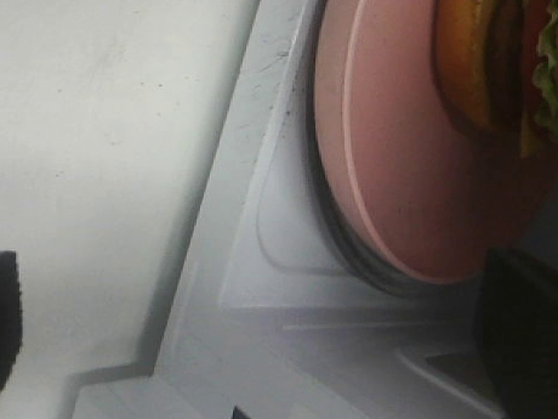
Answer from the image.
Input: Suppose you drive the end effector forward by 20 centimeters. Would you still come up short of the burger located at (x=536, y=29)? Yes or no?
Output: No.
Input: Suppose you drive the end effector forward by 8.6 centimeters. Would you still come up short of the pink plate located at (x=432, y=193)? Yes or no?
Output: Yes.
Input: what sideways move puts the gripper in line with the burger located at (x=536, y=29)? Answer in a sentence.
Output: Relative to the jaws, the side-to-side position of the burger located at (x=536, y=29) is 11.8 centimeters to the right.
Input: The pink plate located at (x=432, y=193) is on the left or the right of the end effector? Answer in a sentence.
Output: From the hand's current position, the pink plate located at (x=432, y=193) is to the right.
